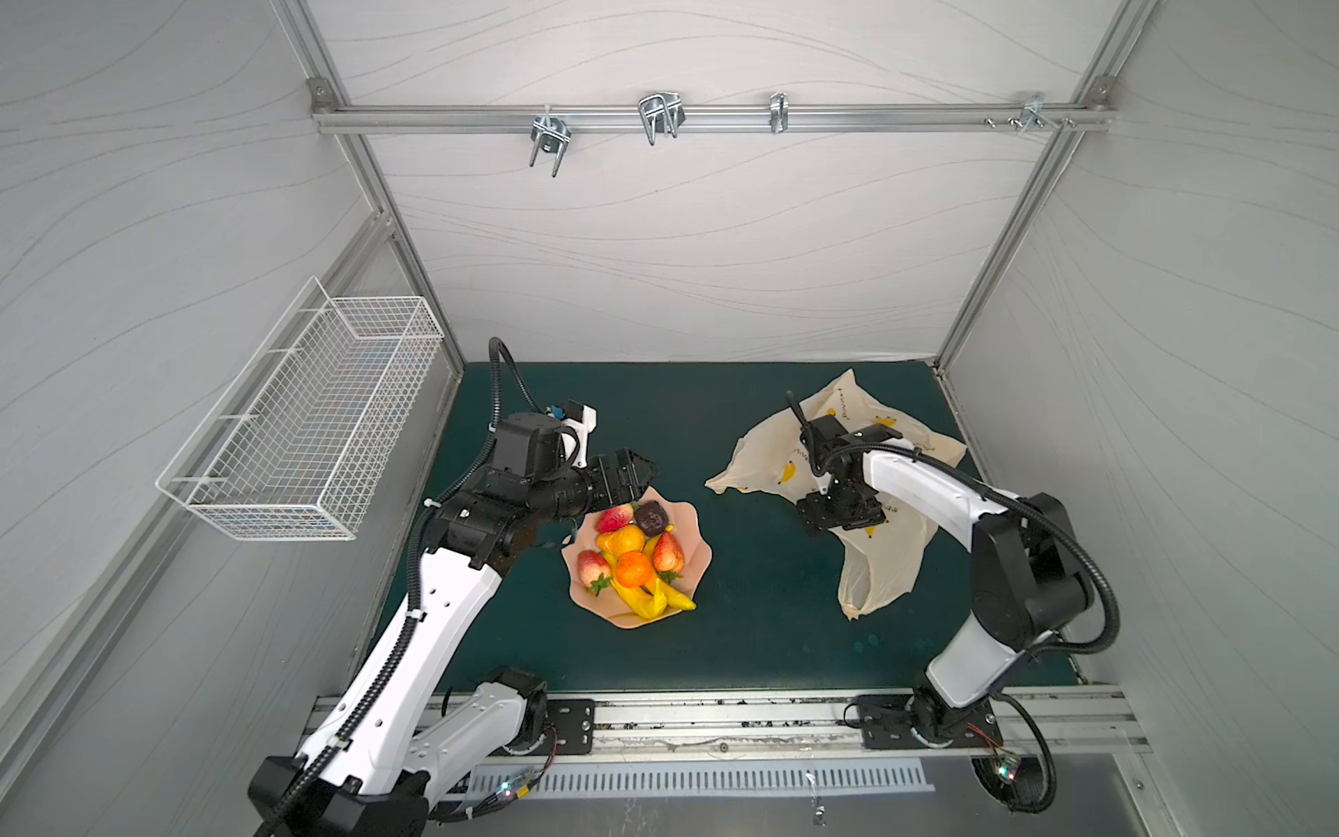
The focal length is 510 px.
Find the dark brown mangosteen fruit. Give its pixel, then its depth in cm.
(652, 518), 89.6 cm
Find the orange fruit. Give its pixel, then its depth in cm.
(633, 569), 83.0 cm
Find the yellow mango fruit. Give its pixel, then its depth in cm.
(629, 539), 87.9 cm
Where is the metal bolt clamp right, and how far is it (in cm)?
(1031, 115), 79.1 cm
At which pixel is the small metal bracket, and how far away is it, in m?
(779, 116), 0.801 m
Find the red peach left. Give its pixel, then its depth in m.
(594, 570), 0.839 m
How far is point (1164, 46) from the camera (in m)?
0.719
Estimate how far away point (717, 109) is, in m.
0.813
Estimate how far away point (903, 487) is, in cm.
60.3
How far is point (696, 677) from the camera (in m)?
0.792
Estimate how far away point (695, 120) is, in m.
0.834
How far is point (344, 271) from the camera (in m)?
0.821
